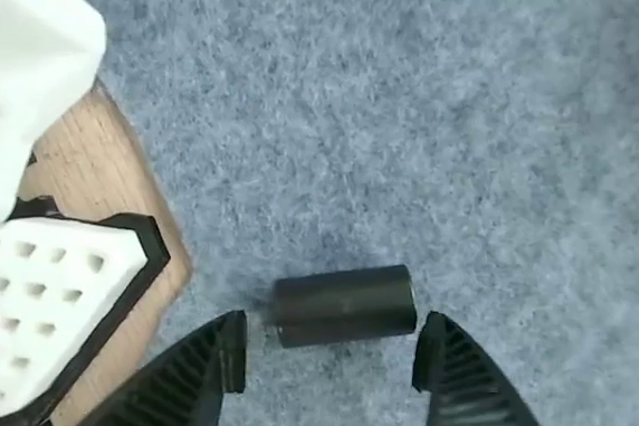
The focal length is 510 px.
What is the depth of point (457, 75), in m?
0.131
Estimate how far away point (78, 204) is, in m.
0.140
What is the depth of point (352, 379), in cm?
13.7
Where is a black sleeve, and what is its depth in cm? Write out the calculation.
Pixel: (344, 305)
Edges: (336, 272), (343, 341)
Size in pixels = sqrt((343 - 336)^2 + (341 - 272)^2) = 69 px
Real size: about 1.7 cm
Distance from the camera = focal length * real size / size in pixels = 510 * 1.7 / 69 = 12.6 cm
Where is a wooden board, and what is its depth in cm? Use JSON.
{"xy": [94, 188], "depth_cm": 13.9}
